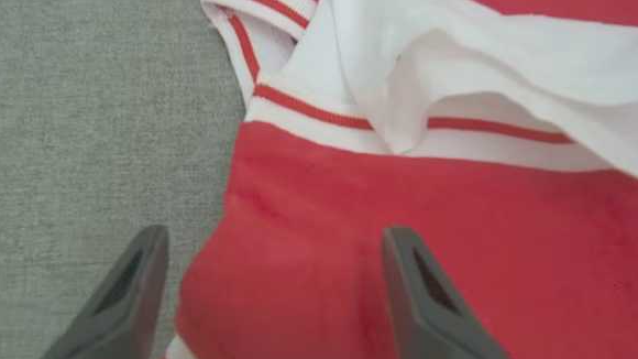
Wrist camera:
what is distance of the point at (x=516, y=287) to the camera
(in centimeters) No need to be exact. 13 cm
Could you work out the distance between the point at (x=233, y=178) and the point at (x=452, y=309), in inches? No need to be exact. 2 in
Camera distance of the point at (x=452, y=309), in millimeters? 87 mm
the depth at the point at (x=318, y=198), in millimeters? 127 mm
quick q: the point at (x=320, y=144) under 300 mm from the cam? yes
